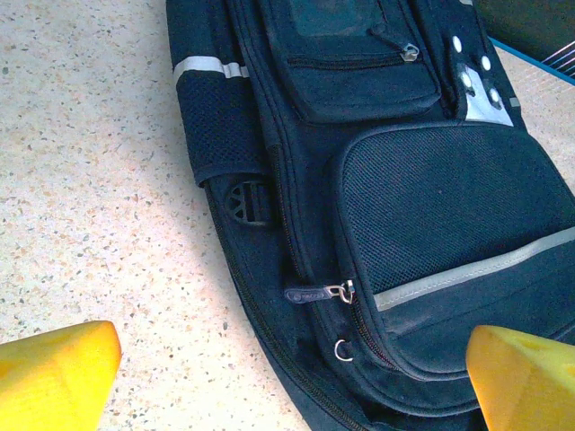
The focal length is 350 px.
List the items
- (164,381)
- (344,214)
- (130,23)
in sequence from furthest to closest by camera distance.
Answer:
(130,23)
(164,381)
(344,214)

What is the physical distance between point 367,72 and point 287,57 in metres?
0.060

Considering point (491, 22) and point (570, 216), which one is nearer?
point (570, 216)

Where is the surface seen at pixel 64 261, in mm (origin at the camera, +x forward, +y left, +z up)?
(224, 144, -30)

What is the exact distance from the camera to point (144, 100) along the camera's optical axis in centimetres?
27.1

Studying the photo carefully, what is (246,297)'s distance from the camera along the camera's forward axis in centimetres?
21.8

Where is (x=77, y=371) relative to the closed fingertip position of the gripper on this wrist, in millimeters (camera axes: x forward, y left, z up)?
(-15, 49, -1)

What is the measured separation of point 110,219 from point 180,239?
4.9 cm

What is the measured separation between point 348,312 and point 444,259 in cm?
7.1

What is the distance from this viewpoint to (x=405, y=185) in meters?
0.221

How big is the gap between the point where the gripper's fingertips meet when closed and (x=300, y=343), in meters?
0.134

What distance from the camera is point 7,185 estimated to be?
0.221 metres

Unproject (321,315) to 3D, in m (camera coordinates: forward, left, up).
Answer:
(0.207, -0.020, -0.060)

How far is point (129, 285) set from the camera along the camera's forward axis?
237 mm

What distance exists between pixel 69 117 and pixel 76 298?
127 mm

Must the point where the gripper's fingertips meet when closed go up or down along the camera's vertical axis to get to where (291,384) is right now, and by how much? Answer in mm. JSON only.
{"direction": "down", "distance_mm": 72}

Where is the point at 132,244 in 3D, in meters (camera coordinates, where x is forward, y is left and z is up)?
(0.243, 0.108, -0.021)

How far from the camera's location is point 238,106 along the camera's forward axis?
238 millimetres

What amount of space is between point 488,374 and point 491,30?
589 mm

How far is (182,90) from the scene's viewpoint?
9.29 inches

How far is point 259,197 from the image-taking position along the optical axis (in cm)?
23.0

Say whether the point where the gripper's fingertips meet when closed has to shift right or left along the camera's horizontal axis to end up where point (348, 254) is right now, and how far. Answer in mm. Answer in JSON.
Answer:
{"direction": "right", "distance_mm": 33}

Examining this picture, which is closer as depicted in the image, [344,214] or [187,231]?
[344,214]

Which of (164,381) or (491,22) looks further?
(491,22)

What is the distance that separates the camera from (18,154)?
0.747ft

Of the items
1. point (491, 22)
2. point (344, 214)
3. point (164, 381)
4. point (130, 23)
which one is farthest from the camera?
point (491, 22)

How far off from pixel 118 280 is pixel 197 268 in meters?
0.053
